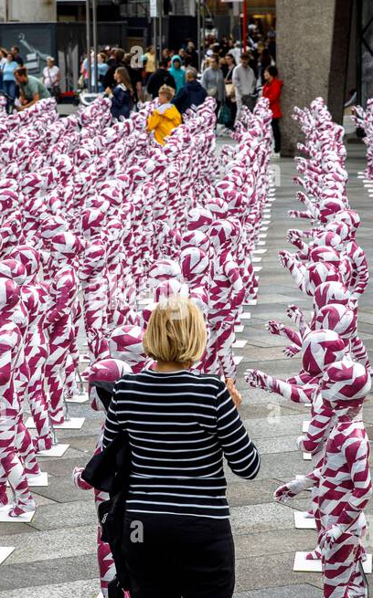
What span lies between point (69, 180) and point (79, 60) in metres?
28.2

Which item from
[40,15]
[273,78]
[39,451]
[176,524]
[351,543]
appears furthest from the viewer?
[40,15]

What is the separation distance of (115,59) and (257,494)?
27.6 metres

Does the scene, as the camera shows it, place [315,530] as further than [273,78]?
No

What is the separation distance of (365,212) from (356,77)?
12.0 metres

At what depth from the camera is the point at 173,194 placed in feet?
56.1

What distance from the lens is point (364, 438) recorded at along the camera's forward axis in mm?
7390

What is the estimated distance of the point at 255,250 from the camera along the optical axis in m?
20.8

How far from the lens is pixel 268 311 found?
16692 millimetres

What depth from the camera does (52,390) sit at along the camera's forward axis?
472 inches

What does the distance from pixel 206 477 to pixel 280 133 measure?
2805cm

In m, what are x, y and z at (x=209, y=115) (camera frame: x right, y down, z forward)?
(0.35, -2.80, 24.33)

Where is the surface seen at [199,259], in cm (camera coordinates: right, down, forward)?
(9, -28, 1128)

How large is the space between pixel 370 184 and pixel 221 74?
8.69 m

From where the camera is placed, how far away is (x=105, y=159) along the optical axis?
1912 centimetres

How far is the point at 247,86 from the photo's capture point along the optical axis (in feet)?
109

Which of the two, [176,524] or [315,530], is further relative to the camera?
[315,530]

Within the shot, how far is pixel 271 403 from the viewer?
1304cm

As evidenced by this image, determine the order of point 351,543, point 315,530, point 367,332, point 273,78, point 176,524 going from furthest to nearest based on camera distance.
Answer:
1. point 273,78
2. point 367,332
3. point 315,530
4. point 351,543
5. point 176,524

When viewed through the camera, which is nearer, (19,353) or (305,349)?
(305,349)

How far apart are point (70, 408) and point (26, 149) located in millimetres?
8461

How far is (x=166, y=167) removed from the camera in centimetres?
1797

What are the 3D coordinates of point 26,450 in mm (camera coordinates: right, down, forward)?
(-1053, 996, 10389)
